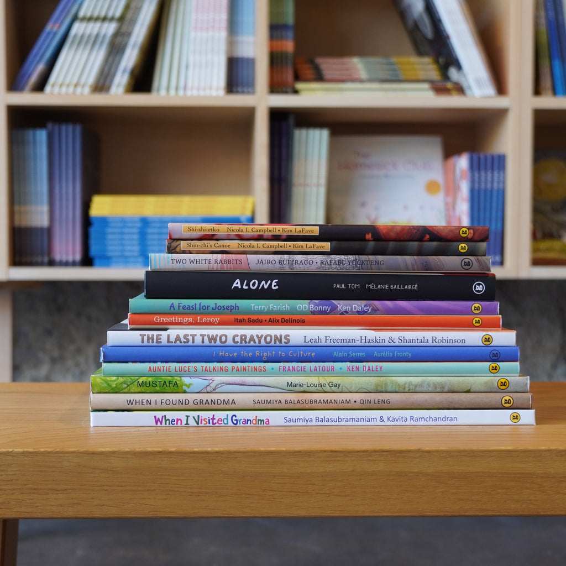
- Say whether the blue book located at (307,352) is located less than 100 centimeters from the camera that shot this. Write 1 for yes and 0 for no.
- 1
- What's the camera's distance to the black book spine located at (320,284) in centimetres?
- 57.5 centimeters
- The black book spine located at (320,284) to the white book located at (310,419), how far in centimetres?
- 8.6 centimeters
- Along the viewing direction, how far away is the orange book spine located at (317,321) in centimetres?
- 57.5 centimeters
